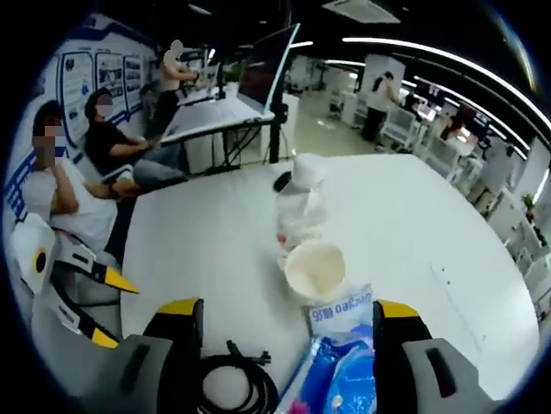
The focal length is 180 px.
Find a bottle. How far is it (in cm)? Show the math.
Position in the image: (301, 206)
Edge pixels: (277, 211), (326, 211)
Size in pixels = 326 − 277 = 49 px
Actual size ≈ 5.4 cm
Depth = focal length × actual size ÷ size in pixels = 180 × 5.4 ÷ 49 = 19.8 cm
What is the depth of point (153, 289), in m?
0.22
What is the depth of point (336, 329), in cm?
20.1
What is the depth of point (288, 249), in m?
0.22
